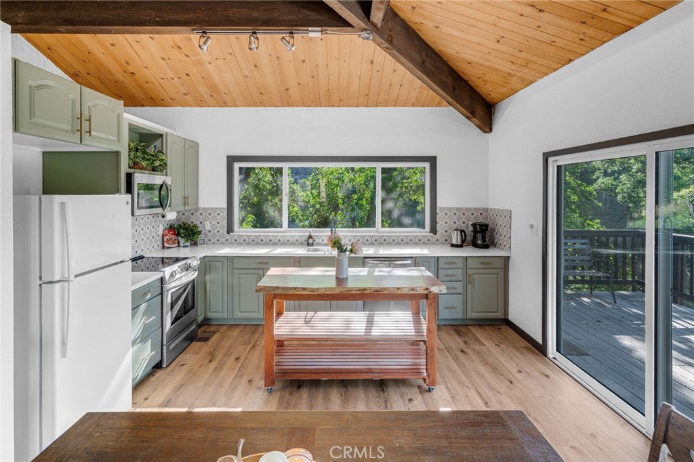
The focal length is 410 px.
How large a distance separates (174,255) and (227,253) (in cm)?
55

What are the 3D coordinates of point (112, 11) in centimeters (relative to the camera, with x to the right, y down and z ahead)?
(-173, -162, 301)

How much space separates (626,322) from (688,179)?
112cm

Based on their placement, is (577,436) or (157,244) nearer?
(577,436)

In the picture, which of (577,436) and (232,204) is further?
(232,204)

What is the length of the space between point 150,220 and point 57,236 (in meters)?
2.52

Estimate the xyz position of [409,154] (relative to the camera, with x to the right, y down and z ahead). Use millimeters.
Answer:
(810, -996, 5320)

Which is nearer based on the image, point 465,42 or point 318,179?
point 465,42

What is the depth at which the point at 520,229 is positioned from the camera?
440 centimetres

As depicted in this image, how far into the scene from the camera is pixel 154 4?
3.01 m

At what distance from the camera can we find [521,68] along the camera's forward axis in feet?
12.1

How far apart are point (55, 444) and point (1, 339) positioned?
1.14m

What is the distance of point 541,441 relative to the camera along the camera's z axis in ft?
4.24

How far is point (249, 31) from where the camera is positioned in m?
3.22

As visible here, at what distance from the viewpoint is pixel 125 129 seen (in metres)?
3.44

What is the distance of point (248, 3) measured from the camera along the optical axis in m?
3.05

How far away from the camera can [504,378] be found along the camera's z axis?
11.2 ft

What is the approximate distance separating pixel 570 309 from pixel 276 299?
8.39 ft

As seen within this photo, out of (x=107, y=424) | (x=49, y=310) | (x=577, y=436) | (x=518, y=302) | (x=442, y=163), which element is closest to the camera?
(x=107, y=424)

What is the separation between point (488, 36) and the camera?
329cm

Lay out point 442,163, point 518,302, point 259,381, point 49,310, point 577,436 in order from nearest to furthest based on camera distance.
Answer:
point 49,310 → point 577,436 → point 259,381 → point 518,302 → point 442,163

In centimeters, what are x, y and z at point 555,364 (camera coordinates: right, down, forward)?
(188, 120, 368)

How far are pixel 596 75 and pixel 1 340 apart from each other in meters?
4.06
